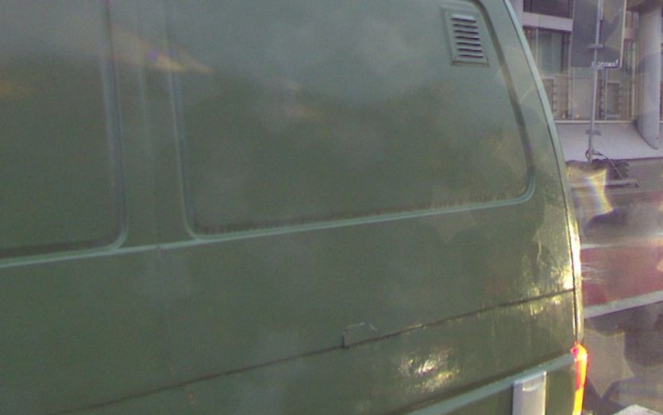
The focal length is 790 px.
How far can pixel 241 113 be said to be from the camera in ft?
4.52

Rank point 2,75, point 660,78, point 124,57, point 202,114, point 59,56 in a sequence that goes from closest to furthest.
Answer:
point 2,75 → point 124,57 → point 59,56 → point 202,114 → point 660,78

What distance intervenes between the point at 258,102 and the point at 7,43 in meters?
0.51

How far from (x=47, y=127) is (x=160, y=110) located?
203 mm

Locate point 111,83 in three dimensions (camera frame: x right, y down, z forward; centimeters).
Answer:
(-34, -19, 128)

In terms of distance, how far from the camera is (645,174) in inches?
664

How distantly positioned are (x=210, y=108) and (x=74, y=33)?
0.24 m

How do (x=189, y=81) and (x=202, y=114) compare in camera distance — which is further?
(x=202, y=114)

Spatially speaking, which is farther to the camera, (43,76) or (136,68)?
(136,68)

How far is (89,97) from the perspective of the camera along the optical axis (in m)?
1.26

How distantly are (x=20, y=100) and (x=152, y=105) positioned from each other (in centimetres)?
19

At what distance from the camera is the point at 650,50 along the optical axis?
20080mm

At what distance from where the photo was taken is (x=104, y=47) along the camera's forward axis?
144 centimetres

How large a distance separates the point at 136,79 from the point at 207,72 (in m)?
0.15

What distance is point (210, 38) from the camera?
138cm

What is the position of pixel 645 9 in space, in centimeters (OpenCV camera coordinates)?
(846, -507, 2002)

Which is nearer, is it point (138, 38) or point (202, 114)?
point (138, 38)

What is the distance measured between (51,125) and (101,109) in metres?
0.07

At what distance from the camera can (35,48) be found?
1235 millimetres

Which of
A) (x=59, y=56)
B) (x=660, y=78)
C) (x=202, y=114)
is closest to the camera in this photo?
(x=59, y=56)

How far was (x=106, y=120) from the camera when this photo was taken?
1.27 metres

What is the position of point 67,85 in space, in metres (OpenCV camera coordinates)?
(-0.40, -0.18, 1.26)

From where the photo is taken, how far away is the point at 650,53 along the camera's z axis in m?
20.1
